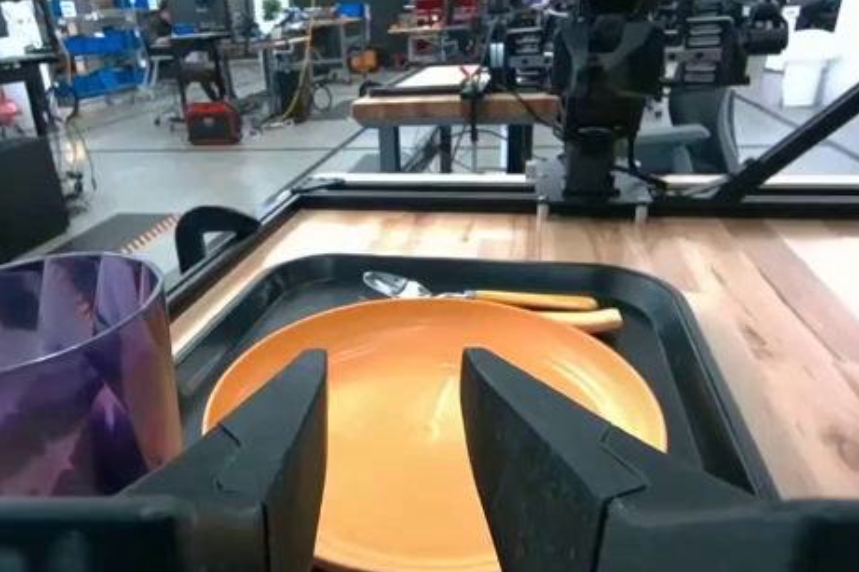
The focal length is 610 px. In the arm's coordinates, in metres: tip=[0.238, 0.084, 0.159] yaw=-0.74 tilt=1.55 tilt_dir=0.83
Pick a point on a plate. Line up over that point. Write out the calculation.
Plate: at (436, 399)
Where the gripper would land: below the image
Offset right in the image ≈ 0.033 m
Offset up in the image ≈ 0.237 m
Image right, in the arm's axes = (cos(yaw), sin(yaw)) = (cos(-0.74), sin(-0.74)) = (0.738, -0.674)
Image up, in the arm's axes = (-sin(yaw), cos(yaw)) = (0.674, 0.738)
Move = offset right · image right + offset up · image up = 0.033 · (0.738, -0.674) + 0.237 · (0.674, 0.738) = (0.184, 0.153) m
Goal = tip + move = (0.238, 0.084) + (0.184, 0.153) = (0.422, 0.237) m
Length of the move = √(0.184² + 0.153²) = 0.239 m
Lined up before the move (within 0.02 m)? 0.239 ≥ 0.02, so no
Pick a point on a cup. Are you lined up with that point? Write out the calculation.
Cup: at (17, 371)
Where the gripper would land: below the image
Offset right in the image ≈ -0.099 m
Offset up in the image ≈ 0.042 m
Image right, in the arm's axes = (cos(yaw), sin(yaw)) = (cos(-0.74), sin(-0.74)) = (0.738, -0.674)
Image up, in the arm's axes = (-sin(yaw), cos(yaw)) = (0.674, 0.738)
Move = offset right · image right + offset up · image up = -0.099 · (0.738, -0.674) + 0.042 · (0.674, 0.738) = (-0.045, 0.098) m
Goal = tip + move = (0.238, 0.084) + (-0.045, 0.098) = (0.193, 0.182) m
Length of the move = √((-0.045)² + 0.098²) = 0.108 m
Lined up (within 0.02 m)? 0.108 ≥ 0.02, so no
